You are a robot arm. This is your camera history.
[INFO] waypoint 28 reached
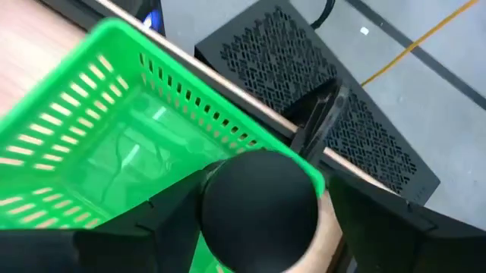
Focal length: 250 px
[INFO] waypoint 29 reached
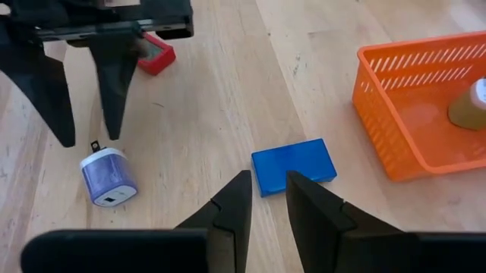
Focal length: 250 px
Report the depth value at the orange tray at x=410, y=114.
That's 23.5 centimeters.
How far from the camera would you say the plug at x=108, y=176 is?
It's roughly 17.9 centimeters from the lens.
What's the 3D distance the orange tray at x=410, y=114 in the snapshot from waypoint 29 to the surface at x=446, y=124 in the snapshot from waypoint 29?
About 3.3 centimeters apart.
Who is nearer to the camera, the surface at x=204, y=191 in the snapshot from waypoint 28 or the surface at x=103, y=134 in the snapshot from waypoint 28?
Going with the surface at x=204, y=191 in the snapshot from waypoint 28.
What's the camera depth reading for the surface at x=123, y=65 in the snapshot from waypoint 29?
It's about 19.1 centimeters away.
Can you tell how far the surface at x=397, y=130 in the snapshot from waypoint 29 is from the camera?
Depth: 17.1 centimeters.
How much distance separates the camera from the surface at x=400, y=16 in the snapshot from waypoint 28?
The depth is 138.1 centimeters.
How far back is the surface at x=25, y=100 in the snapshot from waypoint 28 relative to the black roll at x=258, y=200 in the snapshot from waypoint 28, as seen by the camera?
Something like 2.9 centimeters.
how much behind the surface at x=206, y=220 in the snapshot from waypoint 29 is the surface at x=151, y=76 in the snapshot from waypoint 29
Roughly 20.0 centimeters.
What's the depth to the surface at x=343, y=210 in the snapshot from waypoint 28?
Approximately 9.3 centimeters.
